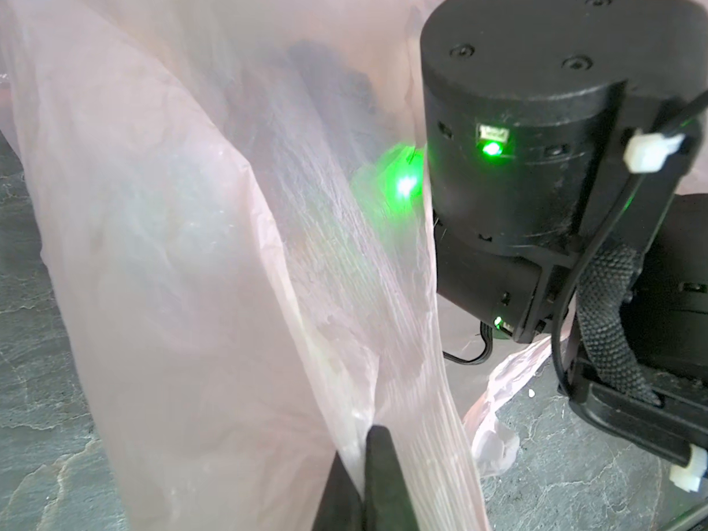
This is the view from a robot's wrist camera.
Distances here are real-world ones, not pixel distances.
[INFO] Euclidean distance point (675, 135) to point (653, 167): 8 millimeters
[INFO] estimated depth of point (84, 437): 230 millimeters
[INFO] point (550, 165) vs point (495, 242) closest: Point (550, 165)
